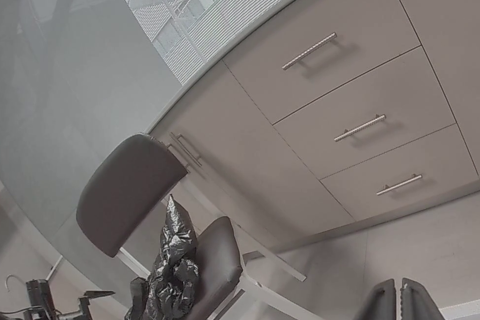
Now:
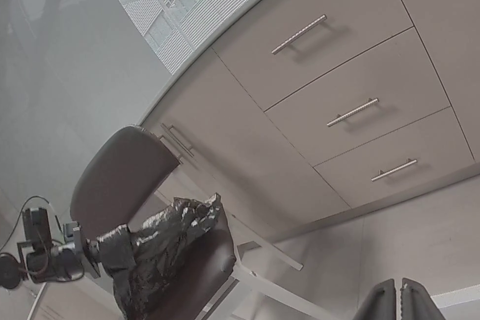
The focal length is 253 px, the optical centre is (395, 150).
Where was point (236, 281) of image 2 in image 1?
[242, 292]
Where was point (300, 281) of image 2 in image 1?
[303, 292]
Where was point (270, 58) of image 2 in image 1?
[280, 73]
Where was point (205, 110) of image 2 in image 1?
[214, 121]
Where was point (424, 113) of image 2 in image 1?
[430, 129]
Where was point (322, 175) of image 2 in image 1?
[328, 188]
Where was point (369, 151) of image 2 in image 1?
[375, 166]
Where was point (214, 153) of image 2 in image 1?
[222, 164]
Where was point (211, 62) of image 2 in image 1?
[222, 75]
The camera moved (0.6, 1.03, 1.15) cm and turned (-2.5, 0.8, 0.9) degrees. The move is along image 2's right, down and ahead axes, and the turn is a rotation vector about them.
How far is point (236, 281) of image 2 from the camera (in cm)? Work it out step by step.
Match in image 1: (242, 292)
Lens distortion: too large to triangulate
Depth ≈ 42.7 cm
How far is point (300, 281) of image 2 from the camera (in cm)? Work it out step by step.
Match in image 1: (303, 292)
Lens distortion: too large to triangulate
Depth ≈ 86.9 cm
